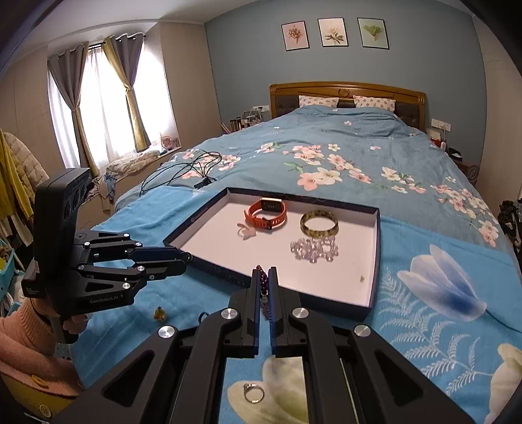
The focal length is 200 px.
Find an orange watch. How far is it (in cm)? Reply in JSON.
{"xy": [265, 204], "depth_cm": 36.0}
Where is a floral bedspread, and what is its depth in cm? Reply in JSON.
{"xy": [395, 175], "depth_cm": 65.7}
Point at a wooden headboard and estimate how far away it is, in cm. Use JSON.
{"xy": [410, 102], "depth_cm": 128.0}
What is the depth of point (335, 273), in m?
0.236
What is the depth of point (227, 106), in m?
2.546
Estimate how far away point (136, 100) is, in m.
1.782
